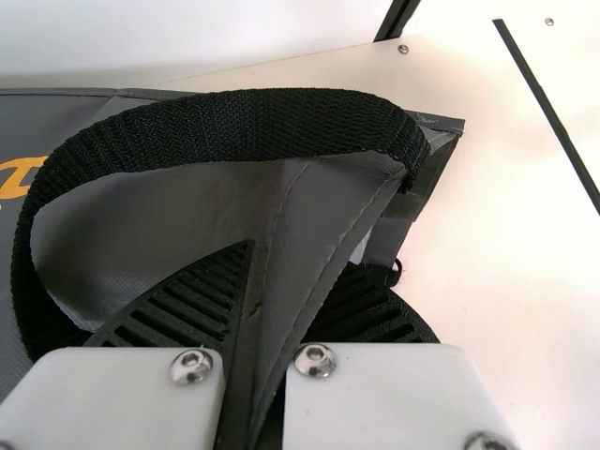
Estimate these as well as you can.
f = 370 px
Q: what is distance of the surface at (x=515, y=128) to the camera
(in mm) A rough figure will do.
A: 471
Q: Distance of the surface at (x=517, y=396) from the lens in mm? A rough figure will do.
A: 379
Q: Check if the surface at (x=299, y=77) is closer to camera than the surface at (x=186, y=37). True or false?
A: False.
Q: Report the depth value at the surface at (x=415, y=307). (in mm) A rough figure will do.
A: 385
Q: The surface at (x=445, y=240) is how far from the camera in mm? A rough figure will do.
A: 411
